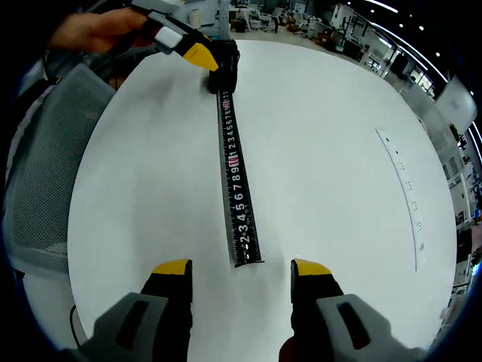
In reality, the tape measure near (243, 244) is 2.4 cm wide.
